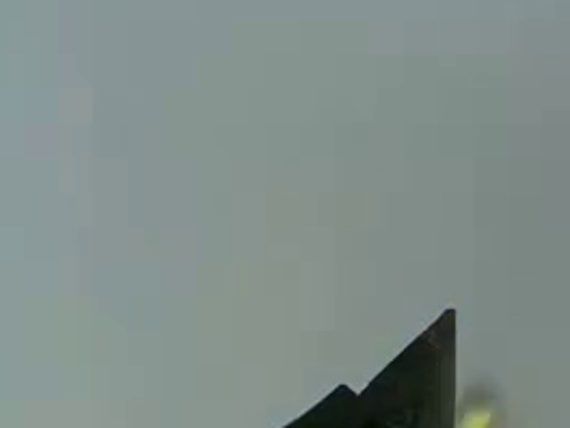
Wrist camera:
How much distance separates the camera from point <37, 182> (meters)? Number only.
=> 0.245
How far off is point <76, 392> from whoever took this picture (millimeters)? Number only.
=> 257
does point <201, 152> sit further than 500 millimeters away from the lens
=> Nope.
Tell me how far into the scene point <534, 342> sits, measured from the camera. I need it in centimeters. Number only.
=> 18.7
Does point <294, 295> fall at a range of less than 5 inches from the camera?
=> Nope.
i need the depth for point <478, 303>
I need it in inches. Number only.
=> 7.5
